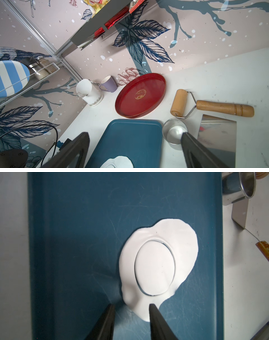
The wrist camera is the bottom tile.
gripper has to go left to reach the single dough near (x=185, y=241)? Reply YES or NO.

NO

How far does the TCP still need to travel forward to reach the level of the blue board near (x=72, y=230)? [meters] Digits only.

0.025

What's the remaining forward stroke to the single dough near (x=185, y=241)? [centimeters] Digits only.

7.2

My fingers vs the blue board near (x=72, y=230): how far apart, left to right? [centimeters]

left: 5.6

